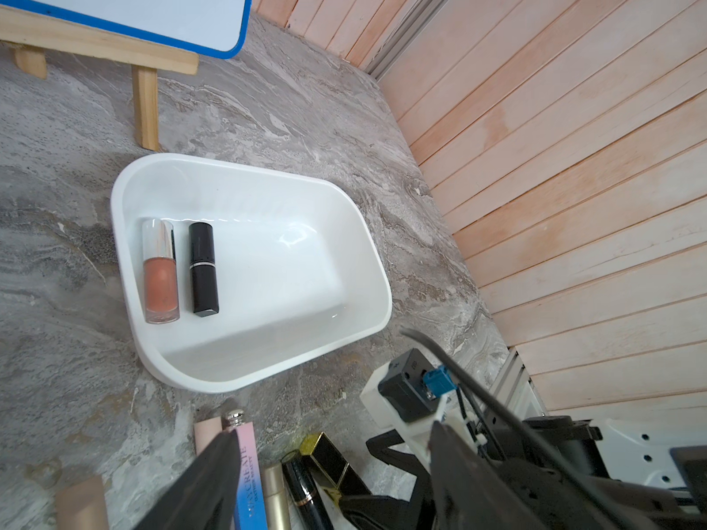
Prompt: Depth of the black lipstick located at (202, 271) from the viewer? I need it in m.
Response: Approximately 0.240 m

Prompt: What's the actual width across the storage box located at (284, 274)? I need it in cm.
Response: Approximately 16.2 cm

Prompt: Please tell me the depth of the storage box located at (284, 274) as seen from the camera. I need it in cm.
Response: Approximately 31.8 cm

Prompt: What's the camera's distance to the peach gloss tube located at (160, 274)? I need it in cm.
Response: Approximately 21.6 cm

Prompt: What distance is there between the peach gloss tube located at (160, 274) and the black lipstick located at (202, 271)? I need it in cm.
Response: Approximately 3.1 cm

